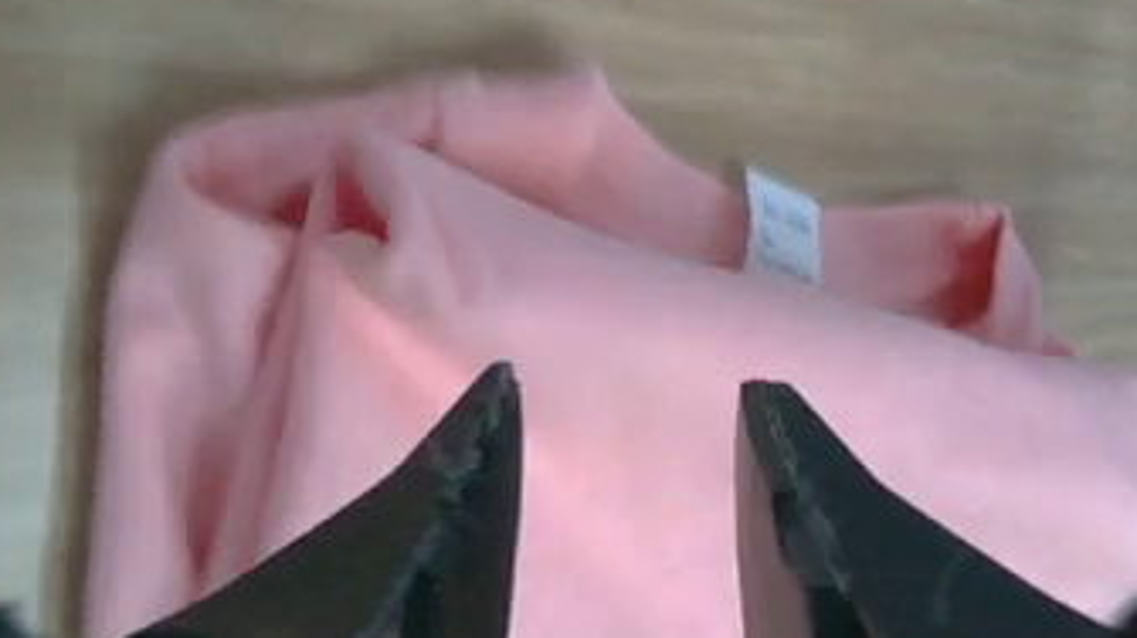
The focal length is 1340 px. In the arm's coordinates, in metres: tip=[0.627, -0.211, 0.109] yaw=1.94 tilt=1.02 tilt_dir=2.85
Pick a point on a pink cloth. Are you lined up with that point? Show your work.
Pink cloth: at (334, 263)
Going straight down, the gripper lands at: (319, 308)
Error right in the picture ≈ 0.003 m
Error up in the picture ≈ 0.007 m
Picture right, in the arm's axes = (cos(yaw), sin(yaw)) = (cos(1.94), sin(1.94)) = (-0.361, 0.933)
Picture up, in the arm's axes = (-sin(yaw), cos(yaw)) = (-0.933, -0.361)
Move = error right · picture right + error up · picture up = 0.003 · (-0.361, 0.933) + 0.007 · (-0.933, -0.361) = (-0.008, 0.000) m
New position = tip + move = (0.627, -0.211) + (-0.008, 0.000) = (0.619, -0.211) m
Distance to move = √((-0.008)² + 0.000²) = 0.008 m
Lined up (within 0.02 m)? 0.008 < 0.02, so yes
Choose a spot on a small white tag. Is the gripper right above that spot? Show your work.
Small white tag: at (785, 218)
Going straight down, the gripper lands at: (319, 308)
Error right in the picture ≈ 0.124 m
Error up in the picture ≈ 0.000 m
Picture right, in the arm's axes = (cos(yaw), sin(yaw)) = (cos(1.94), sin(1.94)) = (-0.361, 0.933)
Picture up, in the arm's axes = (-sin(yaw), cos(yaw)) = (-0.933, -0.361)
Move = error right · picture right + error up · picture up = 0.124 · (-0.361, 0.933) + 0.000 · (-0.933, -0.361) = (-0.045, 0.116) m
New position = tip + move = (0.627, -0.211) + (-0.045, 0.116) = (0.582, -0.095) m
Distance to move = √((-0.045)² + 0.116²) = 0.124 m
Lined up (within 0.02 m)? 0.124 ≥ 0.02, so no
